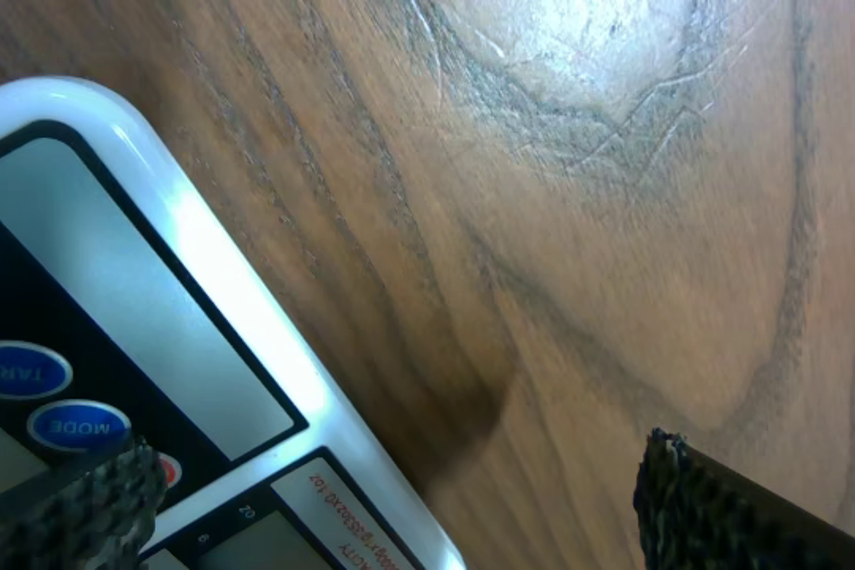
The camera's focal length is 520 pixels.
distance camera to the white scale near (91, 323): 8.4 cm
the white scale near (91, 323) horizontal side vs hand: left
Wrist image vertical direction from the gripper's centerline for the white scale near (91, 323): up
